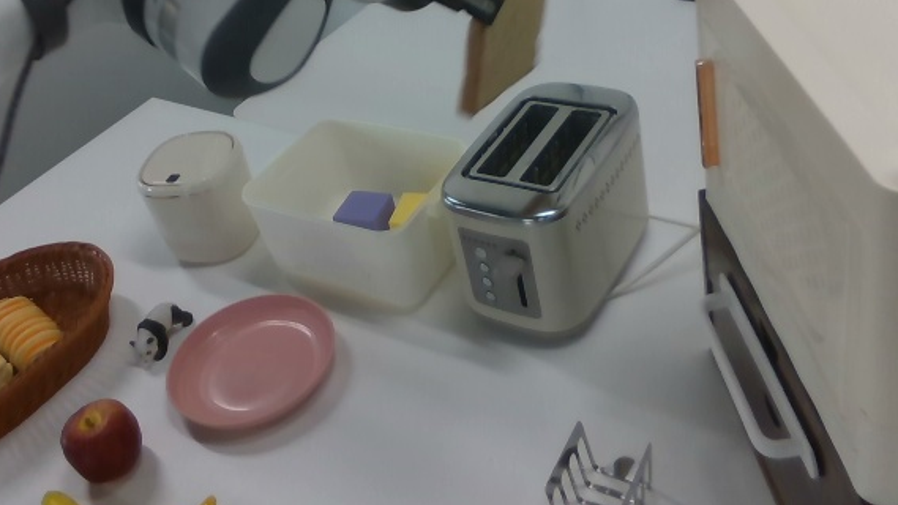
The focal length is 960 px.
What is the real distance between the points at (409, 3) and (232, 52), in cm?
18.3
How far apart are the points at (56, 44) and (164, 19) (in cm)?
8.4
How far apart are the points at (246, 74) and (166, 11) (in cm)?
6.8
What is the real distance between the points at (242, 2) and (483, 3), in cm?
23.7
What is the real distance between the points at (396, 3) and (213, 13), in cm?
18.2
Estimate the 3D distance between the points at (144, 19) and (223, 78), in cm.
7.6
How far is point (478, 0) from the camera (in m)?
0.769
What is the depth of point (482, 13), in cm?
77.2
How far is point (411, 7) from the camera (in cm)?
75.3
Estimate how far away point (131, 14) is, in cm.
66.3
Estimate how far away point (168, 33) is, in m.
0.634
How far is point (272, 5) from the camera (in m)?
0.606
